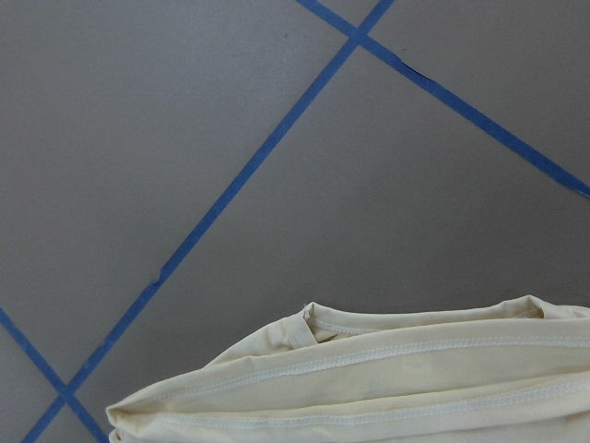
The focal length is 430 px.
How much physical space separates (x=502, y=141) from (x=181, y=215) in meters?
0.259

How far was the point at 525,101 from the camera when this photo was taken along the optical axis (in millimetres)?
312

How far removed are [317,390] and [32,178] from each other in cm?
32.7

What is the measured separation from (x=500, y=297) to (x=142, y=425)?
283mm

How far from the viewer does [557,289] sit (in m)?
0.291

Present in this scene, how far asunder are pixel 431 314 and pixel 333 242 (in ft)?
0.291

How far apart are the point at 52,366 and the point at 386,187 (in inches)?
12.76

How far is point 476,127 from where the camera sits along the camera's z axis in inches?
12.50

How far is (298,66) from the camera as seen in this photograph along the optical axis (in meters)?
0.358

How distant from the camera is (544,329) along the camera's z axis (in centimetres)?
27.4

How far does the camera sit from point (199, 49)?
382 mm

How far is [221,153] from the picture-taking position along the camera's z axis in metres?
0.363

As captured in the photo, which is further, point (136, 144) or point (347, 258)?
point (136, 144)

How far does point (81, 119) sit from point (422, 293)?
342mm

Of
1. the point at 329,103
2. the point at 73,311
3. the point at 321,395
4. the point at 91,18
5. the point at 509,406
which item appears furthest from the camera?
the point at 91,18

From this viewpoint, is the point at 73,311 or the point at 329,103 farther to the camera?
the point at 73,311

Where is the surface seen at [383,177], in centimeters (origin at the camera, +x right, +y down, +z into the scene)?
(6.8, -3.3, 32.9)

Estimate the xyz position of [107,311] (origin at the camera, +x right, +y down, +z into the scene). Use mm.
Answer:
(-162, 78, 366)

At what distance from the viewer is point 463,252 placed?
0.308 meters

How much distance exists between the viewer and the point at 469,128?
1.045 ft

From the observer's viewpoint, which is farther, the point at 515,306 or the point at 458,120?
the point at 458,120

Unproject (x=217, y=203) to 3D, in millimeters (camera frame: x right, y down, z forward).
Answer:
(-66, -14, 356)

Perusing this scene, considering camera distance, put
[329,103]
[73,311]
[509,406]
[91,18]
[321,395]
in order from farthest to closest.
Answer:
[91,18], [73,311], [329,103], [321,395], [509,406]
